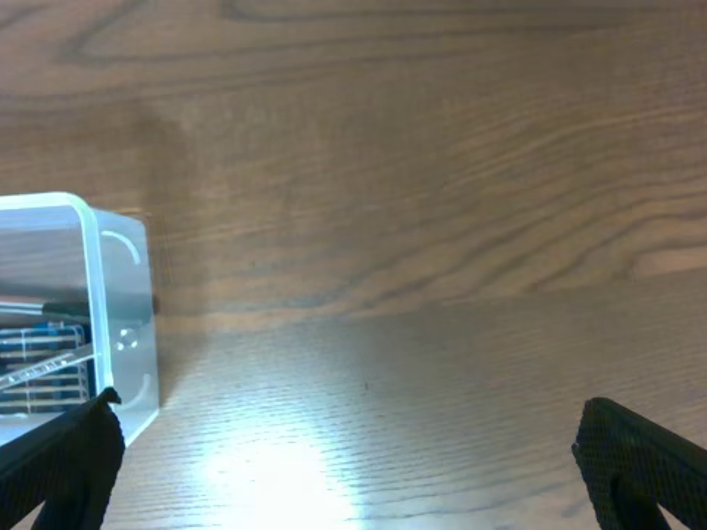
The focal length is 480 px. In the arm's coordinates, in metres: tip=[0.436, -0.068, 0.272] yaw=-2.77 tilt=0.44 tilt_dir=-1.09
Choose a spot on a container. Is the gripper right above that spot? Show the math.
Container: at (36, 248)
Spot straight below the gripper: (364, 310)
Offset right in the picture ≈ -0.273 m
Offset up in the picture ≈ 0.048 m
Picture right, in the arm's axes = (cos(yaw), sin(yaw)) = (cos(-2.77), sin(-2.77)) = (-0.932, -0.363)
Picture up, in the arm's axes = (-sin(yaw), cos(yaw)) = (0.363, -0.932)
Move = offset right × picture right + offset up × picture up = -0.273 × (-0.932, -0.363) + 0.048 × (0.363, -0.932) = (0.272, 0.054) m
Target = tip + move = (0.436, -0.068) + (0.272, 0.054) = (0.708, -0.014) m
Distance to move = √(0.272² + 0.054²) = 0.277 m
Lined up (within 0.02 m)? 0.277 ≥ 0.02, so no
